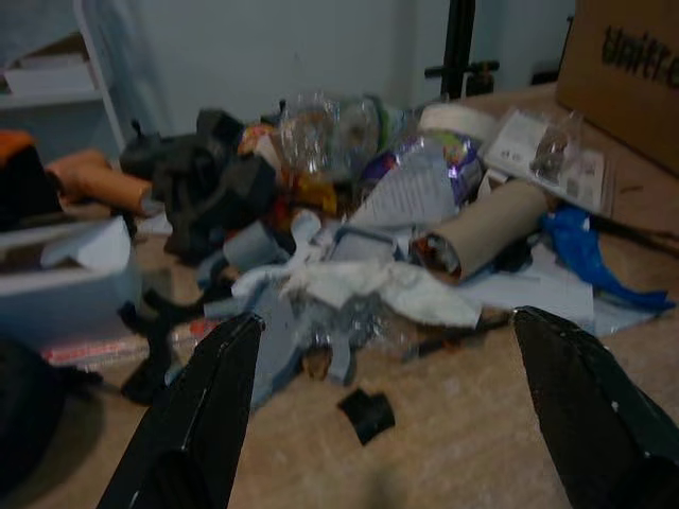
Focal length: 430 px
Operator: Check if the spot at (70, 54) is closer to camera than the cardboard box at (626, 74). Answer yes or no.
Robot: No
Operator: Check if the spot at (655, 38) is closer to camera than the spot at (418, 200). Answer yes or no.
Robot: No
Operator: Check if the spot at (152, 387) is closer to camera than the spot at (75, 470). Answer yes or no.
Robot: No
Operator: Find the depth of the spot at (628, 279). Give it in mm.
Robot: 288
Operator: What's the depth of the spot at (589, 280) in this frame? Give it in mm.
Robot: 261
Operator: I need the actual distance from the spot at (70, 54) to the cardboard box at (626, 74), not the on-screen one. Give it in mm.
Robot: 1207
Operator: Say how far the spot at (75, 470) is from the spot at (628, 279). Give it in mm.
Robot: 333
